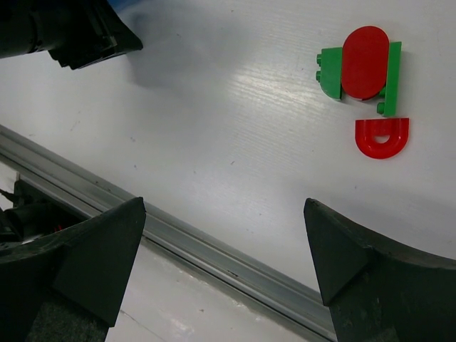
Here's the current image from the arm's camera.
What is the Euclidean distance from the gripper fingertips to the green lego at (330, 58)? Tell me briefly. 194mm away.
